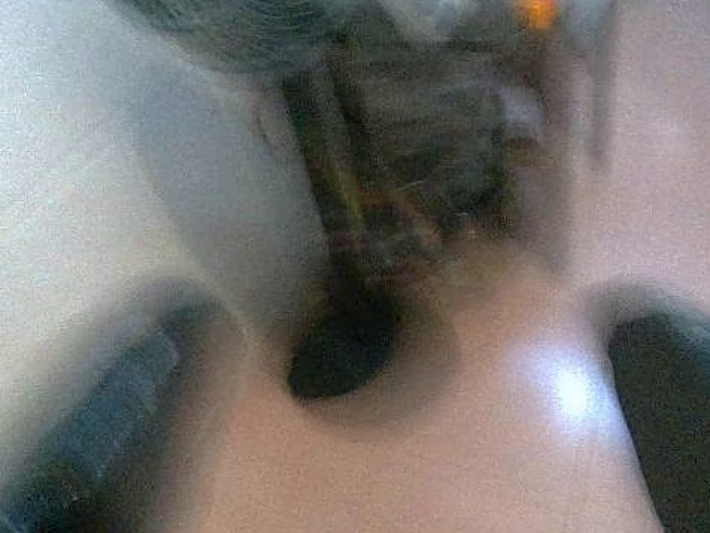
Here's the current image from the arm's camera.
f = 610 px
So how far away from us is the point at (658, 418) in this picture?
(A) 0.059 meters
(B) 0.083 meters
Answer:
B
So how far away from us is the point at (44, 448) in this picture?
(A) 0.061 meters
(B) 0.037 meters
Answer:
A
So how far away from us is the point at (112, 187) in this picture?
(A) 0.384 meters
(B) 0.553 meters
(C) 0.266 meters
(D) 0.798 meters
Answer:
D
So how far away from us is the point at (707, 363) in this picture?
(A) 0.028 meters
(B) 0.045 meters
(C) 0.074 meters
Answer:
C
